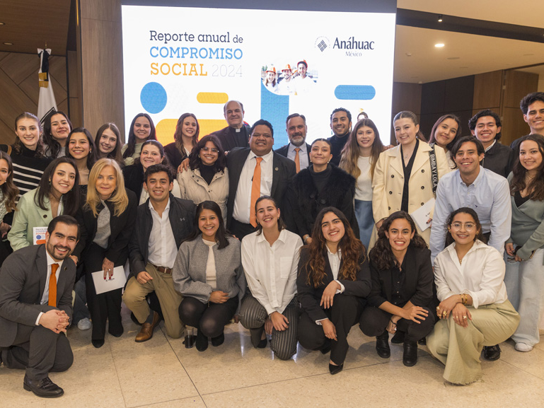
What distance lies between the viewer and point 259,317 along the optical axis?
9.76ft

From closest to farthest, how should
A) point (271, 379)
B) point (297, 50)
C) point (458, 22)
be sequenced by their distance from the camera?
point (271, 379), point (297, 50), point (458, 22)

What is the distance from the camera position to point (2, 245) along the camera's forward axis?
3186 millimetres

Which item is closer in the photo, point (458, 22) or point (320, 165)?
point (320, 165)

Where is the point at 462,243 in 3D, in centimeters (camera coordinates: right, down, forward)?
(125, 26, 289)

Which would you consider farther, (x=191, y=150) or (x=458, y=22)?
(x=458, y=22)

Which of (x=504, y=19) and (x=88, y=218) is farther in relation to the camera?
(x=504, y=19)

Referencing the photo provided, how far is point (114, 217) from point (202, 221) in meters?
0.68

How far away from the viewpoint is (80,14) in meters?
4.67

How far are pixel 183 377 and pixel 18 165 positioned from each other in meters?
2.07

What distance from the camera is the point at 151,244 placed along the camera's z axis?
333cm

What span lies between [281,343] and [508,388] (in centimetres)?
138

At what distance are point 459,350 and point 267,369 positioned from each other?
46.8 inches

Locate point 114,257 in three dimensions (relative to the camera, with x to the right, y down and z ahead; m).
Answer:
(-1.21, 0.41, 3.21)

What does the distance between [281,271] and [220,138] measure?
5.71 ft

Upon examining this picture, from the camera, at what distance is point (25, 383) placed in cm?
243

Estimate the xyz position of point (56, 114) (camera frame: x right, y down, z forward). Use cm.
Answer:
(-186, -77, 361)

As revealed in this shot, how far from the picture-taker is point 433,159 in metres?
3.46

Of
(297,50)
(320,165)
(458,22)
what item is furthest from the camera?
(458,22)

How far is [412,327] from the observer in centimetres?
285

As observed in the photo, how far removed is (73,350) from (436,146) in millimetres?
3182

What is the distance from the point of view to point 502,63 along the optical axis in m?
10.6

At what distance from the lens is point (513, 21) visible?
779 cm
